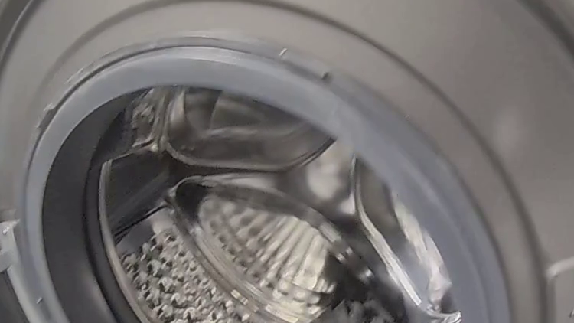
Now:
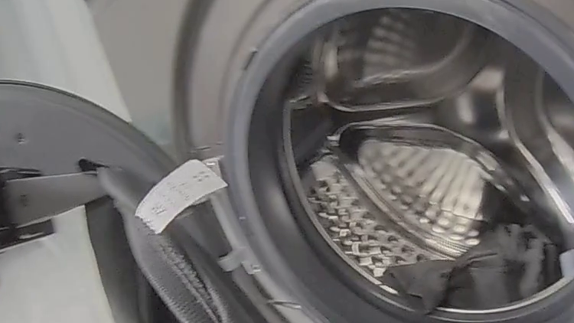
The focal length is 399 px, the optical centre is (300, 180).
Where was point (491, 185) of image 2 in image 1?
[333, 255]
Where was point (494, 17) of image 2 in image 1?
[341, 121]
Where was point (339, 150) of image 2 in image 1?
[176, 203]
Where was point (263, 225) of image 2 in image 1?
[62, 308]
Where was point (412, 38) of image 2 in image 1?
hidden
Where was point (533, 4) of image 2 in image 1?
[396, 113]
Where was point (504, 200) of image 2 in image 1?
[347, 272]
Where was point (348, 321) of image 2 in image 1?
out of view
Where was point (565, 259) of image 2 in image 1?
out of view
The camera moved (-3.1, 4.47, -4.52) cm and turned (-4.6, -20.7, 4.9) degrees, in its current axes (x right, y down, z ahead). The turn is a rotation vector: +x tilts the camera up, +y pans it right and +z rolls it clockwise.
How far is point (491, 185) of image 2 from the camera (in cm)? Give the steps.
In image 1: (333, 255)
Lens distortion: too large to triangulate
Estimated depth ≈ 52.1 cm
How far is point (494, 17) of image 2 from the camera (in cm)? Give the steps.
In image 1: (341, 121)
Lens distortion: too large to triangulate
Estimated depth ≈ 18.2 cm
